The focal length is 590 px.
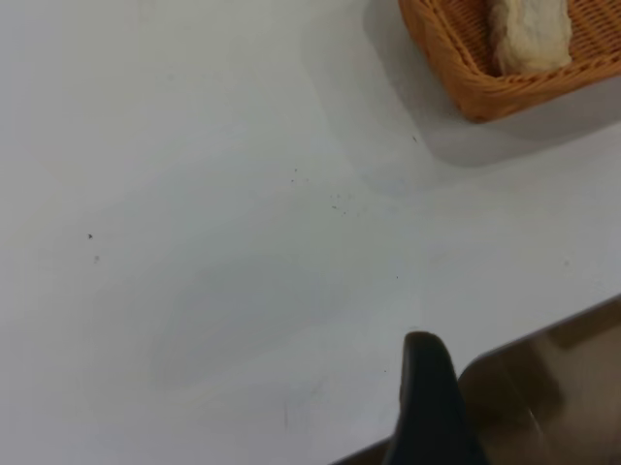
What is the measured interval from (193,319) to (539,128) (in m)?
0.319

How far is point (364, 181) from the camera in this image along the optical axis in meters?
0.482

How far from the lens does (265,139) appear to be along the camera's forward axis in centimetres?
50.2

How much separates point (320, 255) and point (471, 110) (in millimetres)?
167

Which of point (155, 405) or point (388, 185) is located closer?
point (155, 405)

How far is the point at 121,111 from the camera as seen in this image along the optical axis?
0.516 metres

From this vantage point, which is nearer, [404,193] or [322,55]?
[404,193]

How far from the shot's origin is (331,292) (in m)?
0.443

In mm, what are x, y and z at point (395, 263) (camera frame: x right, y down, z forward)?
(59, 18, 451)

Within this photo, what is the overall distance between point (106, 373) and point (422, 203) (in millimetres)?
268

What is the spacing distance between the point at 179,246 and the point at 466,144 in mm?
246

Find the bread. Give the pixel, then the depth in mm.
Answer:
(529,35), 468 mm

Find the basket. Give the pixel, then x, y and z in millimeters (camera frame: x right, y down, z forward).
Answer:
[456,57], at (96, -126, 413)

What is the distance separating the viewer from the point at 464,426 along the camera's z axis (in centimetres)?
9.2

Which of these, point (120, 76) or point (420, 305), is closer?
point (420, 305)

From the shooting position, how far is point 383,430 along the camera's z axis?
40.3 cm

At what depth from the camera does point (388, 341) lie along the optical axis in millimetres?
427

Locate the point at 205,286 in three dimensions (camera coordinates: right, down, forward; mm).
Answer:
(-85, 35, 448)

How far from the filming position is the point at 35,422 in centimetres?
41.2
